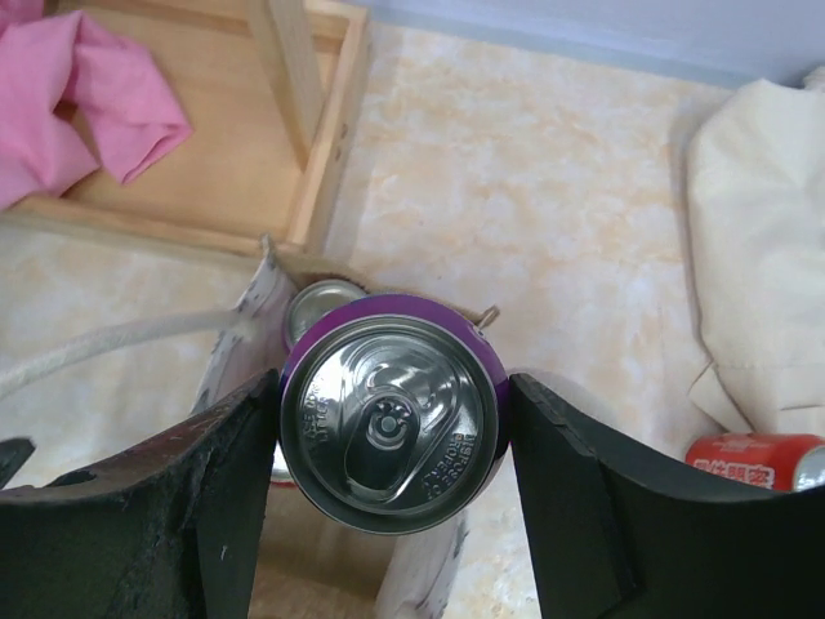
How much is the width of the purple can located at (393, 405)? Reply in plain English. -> 5.7 centimetres, roughly.
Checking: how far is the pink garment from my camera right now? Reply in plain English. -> Its depth is about 38.3 centimetres.
